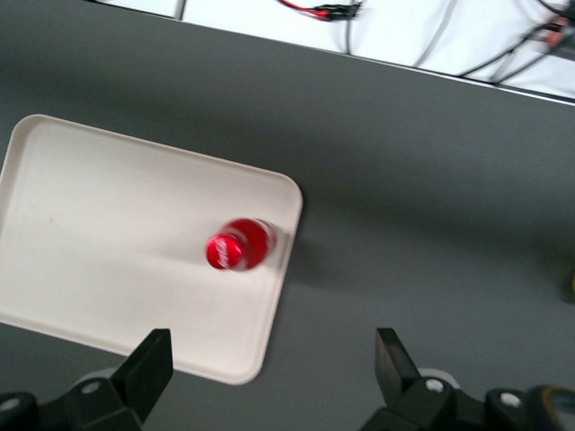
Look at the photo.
**How far does the surface at (408, 244) lie from the point of view of this shot? Answer in a sentence.**
That's 43.7 cm.

**How far does the surface at (312, 190) lie from the point of view of this shot? Answer in a sentence.**
That's 43.9 cm.

**How far does the surface at (455, 49) lie from the point of view of this shot? Answer in a sentence.**
That's 44.2 cm.

**How far does the surface at (118, 311) lie from the point of view of this shot? Answer in a sentence.**
That's 43.7 cm.

**How far does the surface at (52, 25) lie from the point of view of this shot? Answer in a sentence.**
That's 44.5 cm.

**How far does the surface at (245, 169) lie from the point of view of this shot? Answer in a sentence.**
That's 44.0 cm.

**how far away is the surface at (118, 311) from the surface at (455, 49)
Tell me briefly.**
~54.6 cm

**Tell me how far into the scene the surface at (21, 394) sits, measured from the camera. Answer in a sentence.**
The camera is 10.0 cm from the surface at (21, 394).

